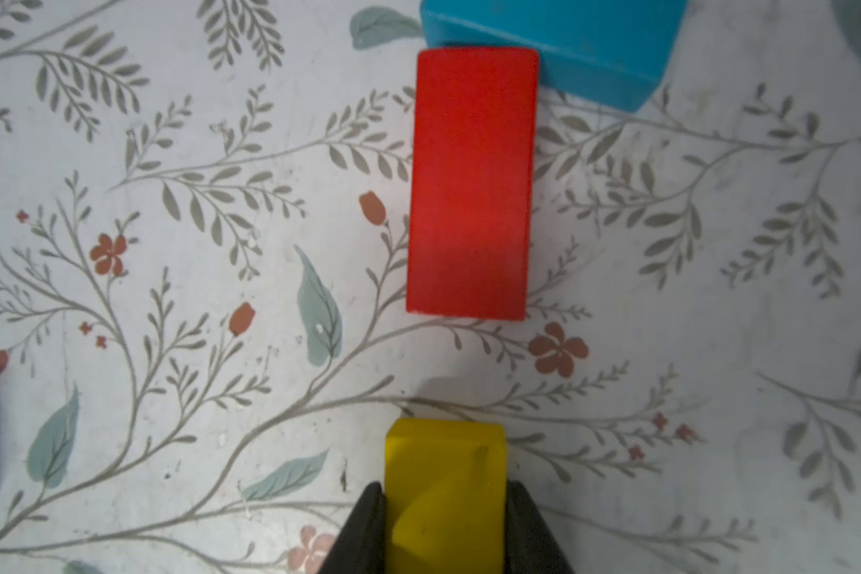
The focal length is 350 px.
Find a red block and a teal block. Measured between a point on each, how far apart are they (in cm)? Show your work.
Red block: at (472, 182), depth ≈ 8.5 cm
Teal block: at (559, 25), depth ≈ 8.2 cm
Offset across the image ≈ 3.9 cm
Depth offset = 8.5 - 8.2 = 0.3 cm
Total distance = sqrt(offset across the image^2 + depth offset^2) = sqrt(3.9^2 + 0.3^2) = 3.9 cm
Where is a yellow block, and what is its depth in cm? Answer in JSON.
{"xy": [446, 455], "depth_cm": 8.2}
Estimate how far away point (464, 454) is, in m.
0.081
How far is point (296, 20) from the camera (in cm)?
10.4
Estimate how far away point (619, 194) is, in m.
0.095
